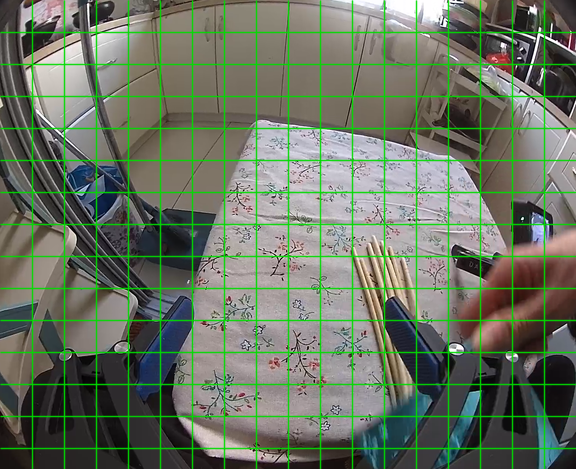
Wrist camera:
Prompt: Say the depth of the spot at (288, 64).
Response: 37.4 inches

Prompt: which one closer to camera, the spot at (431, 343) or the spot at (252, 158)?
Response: the spot at (431, 343)

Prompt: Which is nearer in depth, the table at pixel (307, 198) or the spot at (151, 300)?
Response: the table at pixel (307, 198)

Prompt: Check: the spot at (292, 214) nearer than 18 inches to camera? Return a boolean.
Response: true

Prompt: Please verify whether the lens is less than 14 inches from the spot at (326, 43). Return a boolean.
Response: false

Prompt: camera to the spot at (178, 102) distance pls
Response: 45.7 inches

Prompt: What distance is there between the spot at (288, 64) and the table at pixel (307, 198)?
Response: 40.1 inches

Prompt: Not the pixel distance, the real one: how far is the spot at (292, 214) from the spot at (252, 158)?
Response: 5.2 inches

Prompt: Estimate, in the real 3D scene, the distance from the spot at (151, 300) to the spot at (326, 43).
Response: 50.5 inches

